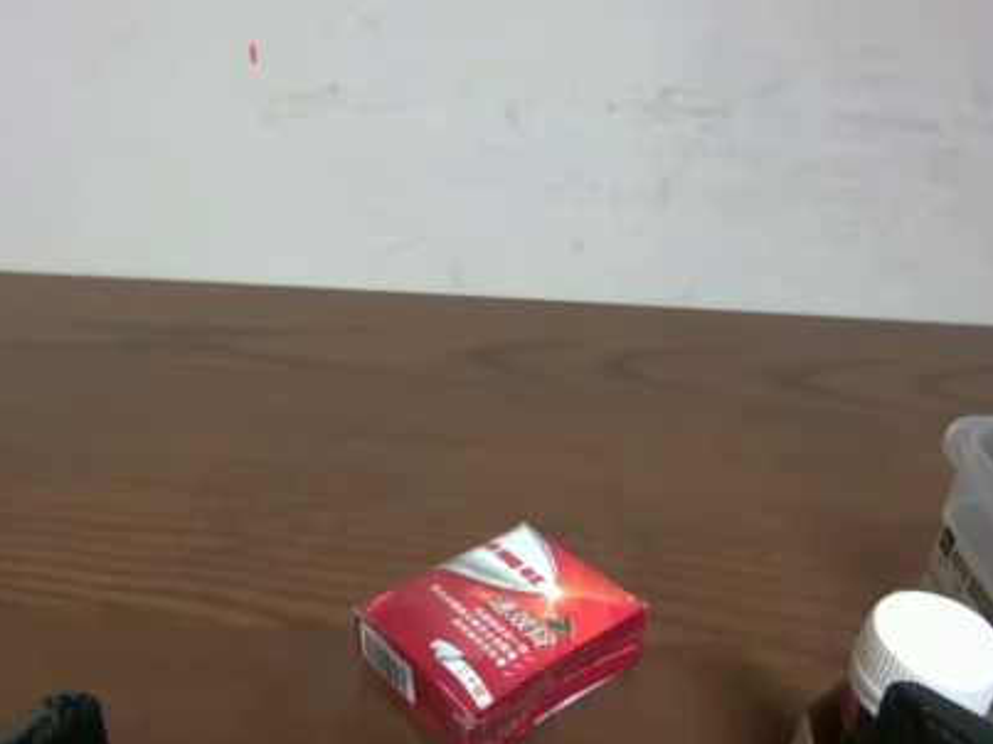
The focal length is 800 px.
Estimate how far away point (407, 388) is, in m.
0.51
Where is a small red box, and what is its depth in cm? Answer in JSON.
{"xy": [501, 636], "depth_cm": 28.0}
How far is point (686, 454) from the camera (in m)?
0.45
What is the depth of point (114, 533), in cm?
38.0
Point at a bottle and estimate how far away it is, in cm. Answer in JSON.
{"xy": [927, 641], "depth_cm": 18.3}
